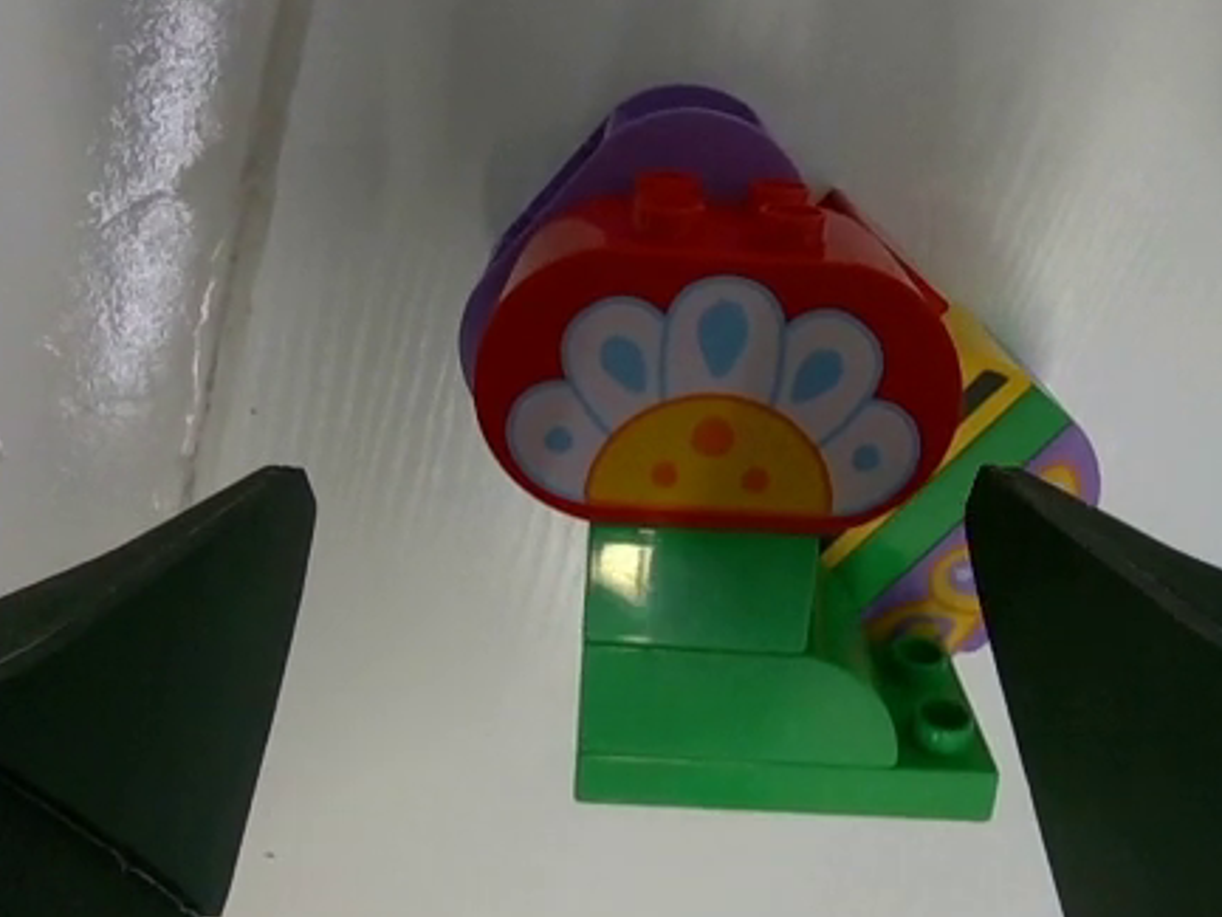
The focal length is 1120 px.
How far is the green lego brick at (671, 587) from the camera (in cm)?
15.7
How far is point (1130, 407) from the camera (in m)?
0.209
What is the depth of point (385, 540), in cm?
21.6
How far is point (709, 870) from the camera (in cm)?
24.5
